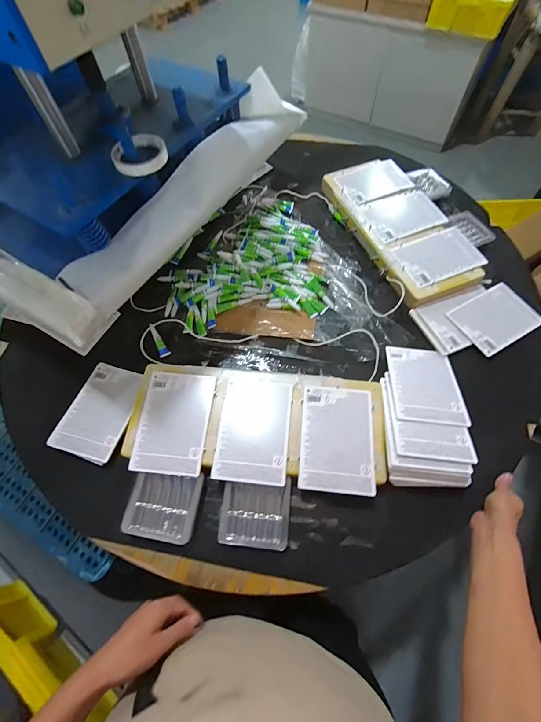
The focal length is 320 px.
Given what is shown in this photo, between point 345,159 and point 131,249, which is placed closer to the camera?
point 131,249

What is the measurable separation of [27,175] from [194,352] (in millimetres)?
402

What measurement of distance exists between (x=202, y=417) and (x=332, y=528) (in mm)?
270

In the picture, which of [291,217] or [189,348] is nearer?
[189,348]

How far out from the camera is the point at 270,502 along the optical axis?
0.51 metres

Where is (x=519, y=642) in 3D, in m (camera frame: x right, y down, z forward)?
(0.259, 0.292, 0.331)

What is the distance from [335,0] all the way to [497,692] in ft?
9.21

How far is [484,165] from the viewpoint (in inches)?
74.58

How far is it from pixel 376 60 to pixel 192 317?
2359 millimetres

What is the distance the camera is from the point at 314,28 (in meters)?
1.96

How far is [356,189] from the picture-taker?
779 millimetres

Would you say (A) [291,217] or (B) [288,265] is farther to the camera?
(A) [291,217]

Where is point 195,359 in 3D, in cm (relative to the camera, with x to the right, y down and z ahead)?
(-14.9, -0.3, 63.4)

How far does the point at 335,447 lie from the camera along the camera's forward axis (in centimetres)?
51.1

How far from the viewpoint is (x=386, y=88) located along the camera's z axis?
80.63 inches

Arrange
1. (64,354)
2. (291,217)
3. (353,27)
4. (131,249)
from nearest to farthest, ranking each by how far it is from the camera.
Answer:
(131,249), (64,354), (291,217), (353,27)

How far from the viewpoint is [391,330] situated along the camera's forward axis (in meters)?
0.65

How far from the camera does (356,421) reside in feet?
1.73

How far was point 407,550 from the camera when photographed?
0.51 meters

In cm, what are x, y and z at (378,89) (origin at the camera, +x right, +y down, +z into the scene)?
(70.2, -176.9, 207.8)

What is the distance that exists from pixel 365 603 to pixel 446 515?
2.528ft

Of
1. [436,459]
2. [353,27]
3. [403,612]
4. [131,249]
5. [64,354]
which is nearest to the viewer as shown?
[436,459]

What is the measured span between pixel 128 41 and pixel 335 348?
2.090 feet
